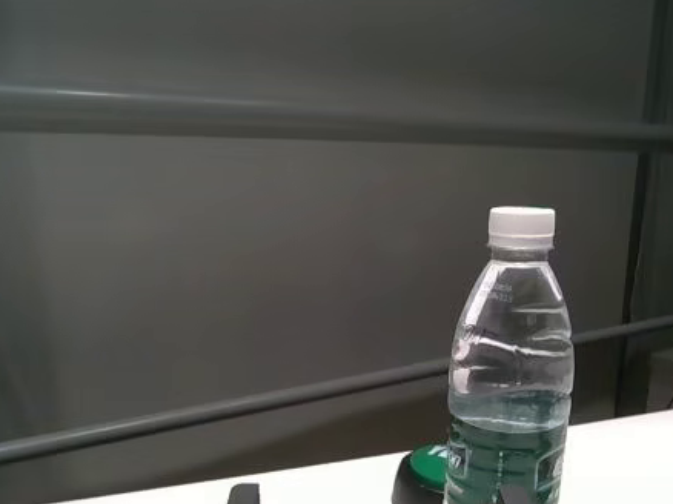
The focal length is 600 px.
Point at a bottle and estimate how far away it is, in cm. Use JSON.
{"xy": [510, 377], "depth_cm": 28.5}
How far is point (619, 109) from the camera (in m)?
1.246
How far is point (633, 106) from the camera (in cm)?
126.6
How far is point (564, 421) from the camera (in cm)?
29.5
